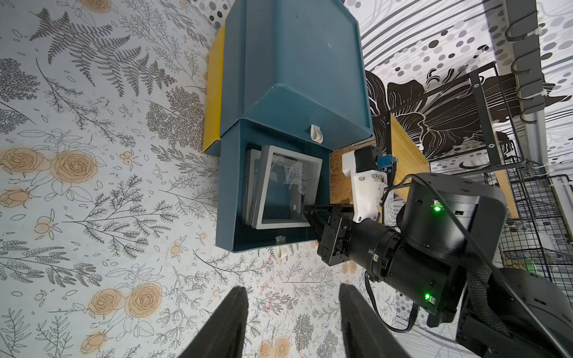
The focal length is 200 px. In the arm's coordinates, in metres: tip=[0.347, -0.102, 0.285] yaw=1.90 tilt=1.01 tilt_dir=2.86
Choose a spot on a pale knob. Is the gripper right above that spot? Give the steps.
Pale knob: at (316, 135)
Where the gripper would land: (290, 293)
Error right in the image ≈ 0.122 m
Error up in the image ≈ 0.155 m
Image right, in the arm's axes = (cos(yaw), sin(yaw)) = (cos(1.90), sin(1.90)) = (-0.323, 0.946)
Image up, in the arm's axes = (-sin(yaw), cos(yaw)) = (-0.946, -0.323)
Move = error right × image right + error up × image up = 0.122 × (-0.323, 0.946) + 0.155 × (-0.946, -0.323) = (-0.186, 0.065) m
Goal = tip + move = (0.347, -0.102) + (-0.186, 0.065) = (0.161, -0.037) m
Distance to move = √((-0.186)² + 0.065²) = 0.197 m
Lined up (within 0.02 m)? 0.197 ≥ 0.02, so no
